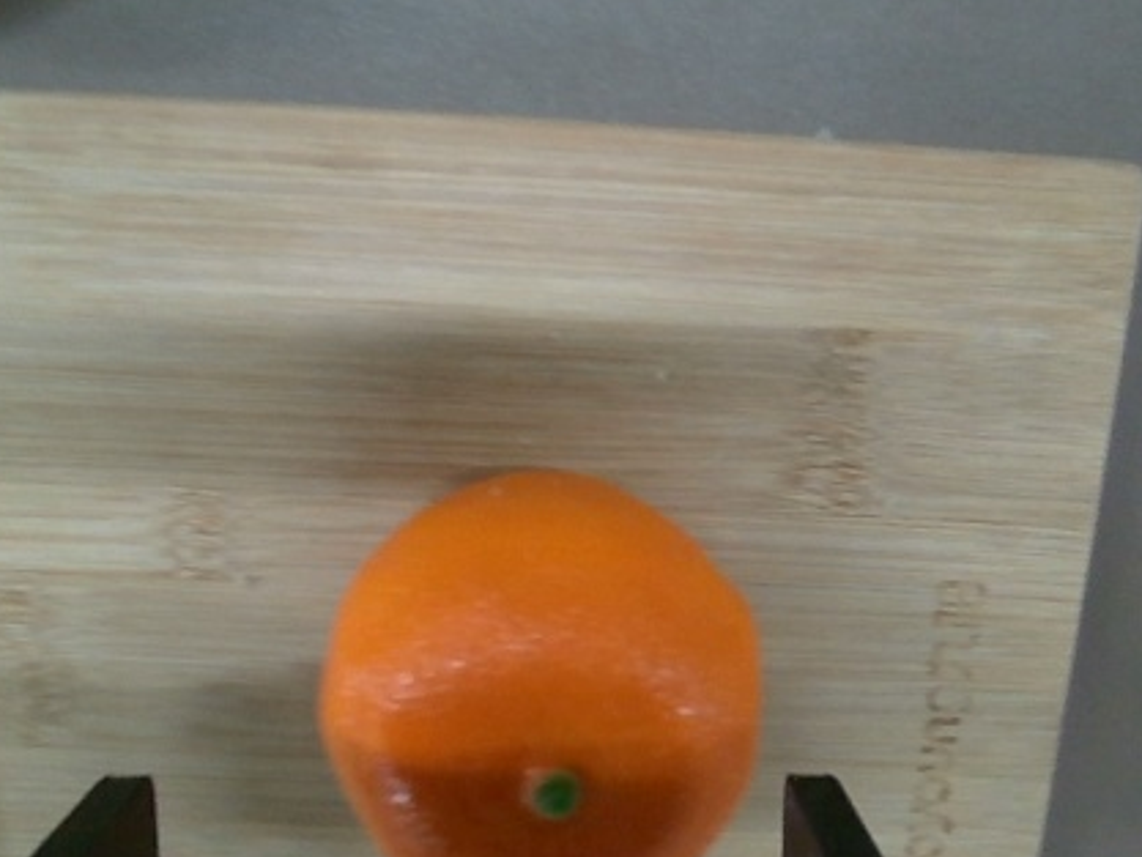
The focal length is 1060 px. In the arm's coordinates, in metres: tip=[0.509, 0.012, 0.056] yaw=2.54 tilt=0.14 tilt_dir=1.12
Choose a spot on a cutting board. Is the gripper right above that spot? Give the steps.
Cutting board: at (223, 332)
Spot straight below the gripper: (473, 798)
Offset right in the image ≈ -0.047 m
Offset up in the image ≈ 0.066 m
Image right, in the arm's axes = (cos(yaw), sin(yaw)) = (cos(2.54), sin(2.54)) = (-0.824, 0.566)
Image up, in the arm's axes = (-sin(yaw), cos(yaw)) = (-0.566, -0.824)
Move = offset right × image right + offset up × image up = -0.047 × (-0.824, 0.566) + 0.066 × (-0.566, -0.824) = (0.001, -0.081) m
Target = tip + move = (0.509, 0.012) + (0.001, -0.081) = (0.510, -0.069) m
Length of the move = √(0.001² + (-0.081)²) = 0.081 m
Lined up (within 0.02 m)? 0.081 ≥ 0.02, so no
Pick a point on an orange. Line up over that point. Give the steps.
Orange: at (540, 702)
Spot straight below the gripper: (473, 798)
Offset right in the image ≈ 0.011 m
Offset up in the image ≈ 0.018 m
Image right, in the arm's axes = (cos(yaw), sin(yaw)) = (cos(2.54), sin(2.54)) = (-0.824, 0.566)
Image up, in the arm's axes = (-sin(yaw), cos(yaw)) = (-0.566, -0.824)
Move = offset right × image right + offset up × image up = 0.011 × (-0.824, 0.566) + 0.018 × (-0.566, -0.824) = (-0.019, -0.009) m
Target = tip + move = (0.509, 0.012) + (-0.019, -0.009) = (0.490, 0.003) m
Length of the move = √((-0.019)² + (-0.009)²) = 0.021 m
Already lined up (within 0.02 m)? 0.021 ≥ 0.02, so no
